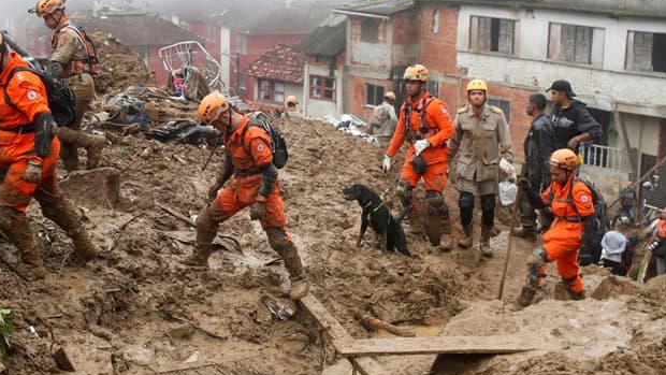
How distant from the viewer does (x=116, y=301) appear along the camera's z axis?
738 cm

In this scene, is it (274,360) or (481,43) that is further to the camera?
(481,43)

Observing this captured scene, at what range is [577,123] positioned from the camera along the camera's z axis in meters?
10.3

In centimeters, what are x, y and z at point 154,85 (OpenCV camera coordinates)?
(-279, -159, 1499)

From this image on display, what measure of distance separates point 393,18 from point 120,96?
25.0 m

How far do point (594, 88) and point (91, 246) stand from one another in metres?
26.2

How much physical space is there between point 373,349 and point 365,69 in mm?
32539

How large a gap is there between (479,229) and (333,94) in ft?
95.4

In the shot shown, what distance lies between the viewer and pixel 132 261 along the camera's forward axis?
26.6 ft

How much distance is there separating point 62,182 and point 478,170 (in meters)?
4.30

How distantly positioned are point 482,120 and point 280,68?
33.2m

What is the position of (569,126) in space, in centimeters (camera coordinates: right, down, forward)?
(245, -64, 1032)

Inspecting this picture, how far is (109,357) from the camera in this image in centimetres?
629

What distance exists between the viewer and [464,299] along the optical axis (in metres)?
9.48

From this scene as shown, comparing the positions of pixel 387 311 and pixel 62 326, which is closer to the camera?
pixel 62 326

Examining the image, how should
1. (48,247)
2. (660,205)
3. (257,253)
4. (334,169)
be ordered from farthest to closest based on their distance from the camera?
(660,205)
(334,169)
(257,253)
(48,247)

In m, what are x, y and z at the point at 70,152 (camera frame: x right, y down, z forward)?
(-2.59, -0.35, 9.45)

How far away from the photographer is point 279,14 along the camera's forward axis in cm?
5328

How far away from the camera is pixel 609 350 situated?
634cm

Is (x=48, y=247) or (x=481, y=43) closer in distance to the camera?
(x=48, y=247)

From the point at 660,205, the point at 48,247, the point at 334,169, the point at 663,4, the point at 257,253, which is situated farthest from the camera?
the point at 663,4

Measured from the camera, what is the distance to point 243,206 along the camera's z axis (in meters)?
8.14

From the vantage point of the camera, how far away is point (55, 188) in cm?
736
